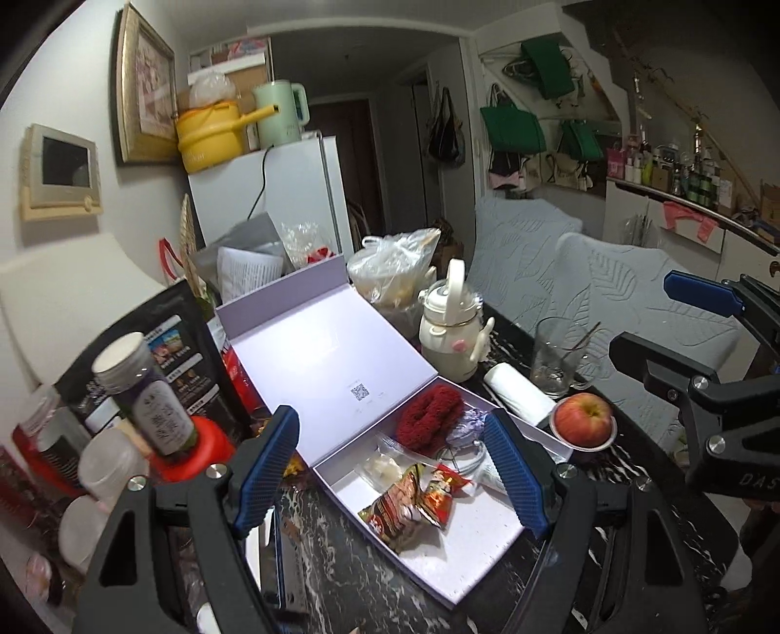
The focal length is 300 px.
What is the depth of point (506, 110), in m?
1.39
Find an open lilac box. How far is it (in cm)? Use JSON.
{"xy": [468, 576], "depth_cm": 22.5}
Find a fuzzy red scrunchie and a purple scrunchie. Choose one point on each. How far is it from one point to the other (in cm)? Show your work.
Fuzzy red scrunchie: pixel (428, 421), depth ≈ 33.3 cm
Purple scrunchie: pixel (469, 425), depth ≈ 35.3 cm
Offset across the image ≈ 5.7 cm
Depth offset = 35.3 - 33.3 = 2.0 cm
Total distance = √(offset across the image² + depth offset²) = √(5.7² + 2.0²) = 6.0 cm
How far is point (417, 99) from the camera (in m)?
2.34
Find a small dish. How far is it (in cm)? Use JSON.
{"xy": [612, 436], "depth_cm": 27.9}
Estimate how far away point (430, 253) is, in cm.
53.3
